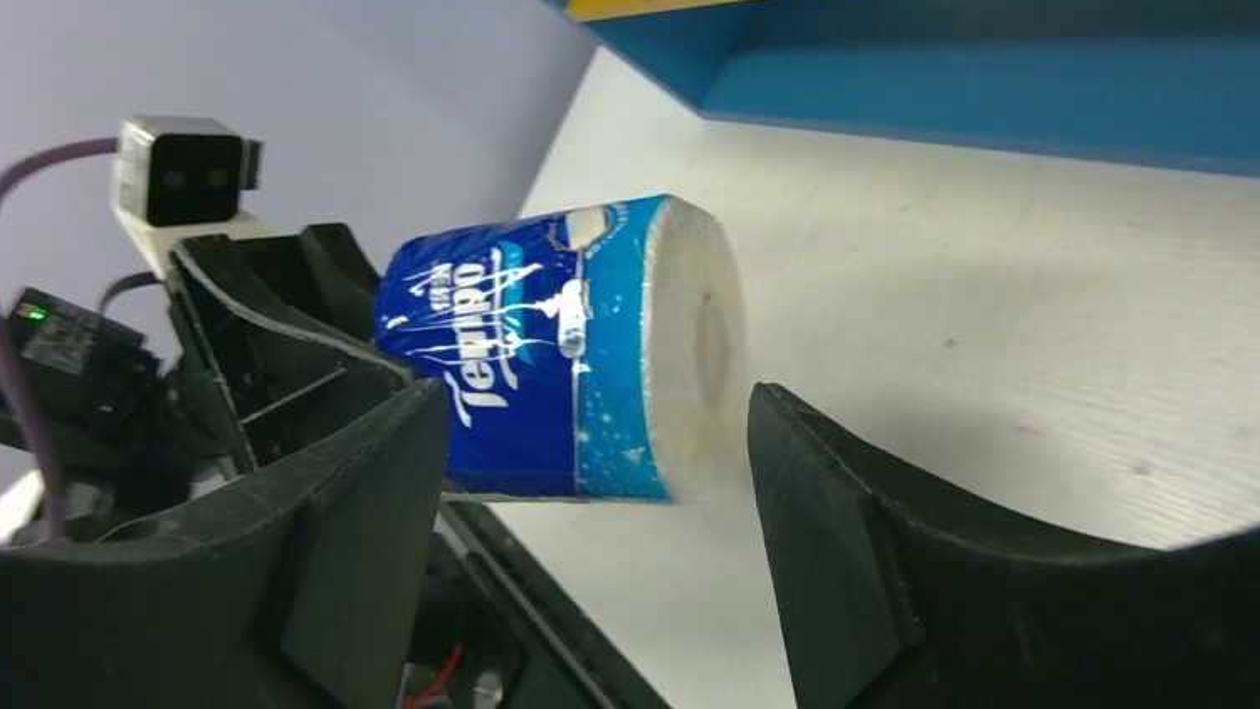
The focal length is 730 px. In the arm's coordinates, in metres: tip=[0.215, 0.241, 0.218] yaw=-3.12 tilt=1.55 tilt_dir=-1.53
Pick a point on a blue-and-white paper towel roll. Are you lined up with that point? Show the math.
Blue-and-white paper towel roll: pixel (570, 313)
Going straight down, the gripper lands at: (1073, 594)
Gap right in the picture ≈ -0.041 m
Gap up in the picture ≈ 0.055 m
Picture right, in the arm's axes = (cos(yaw), sin(yaw)) = (cos(-3.12), sin(-3.12)) = (-1.000, -0.022)
Picture up, in the arm's axes = (-sin(yaw), cos(yaw)) = (0.022, -1.000)
Move = gap right · picture right + gap up · picture up = -0.041 · (-1.000, -0.022) + 0.055 · (0.022, -1.000) = (0.042, -0.054) m
Goal = tip + move = (0.215, 0.241) + (0.042, -0.054) = (0.257, 0.187) m
Length of the move = √(0.042² + (-0.054)²) = 0.068 m
Lined up (within 0.02 m)? 0.068 ≥ 0.02, so no
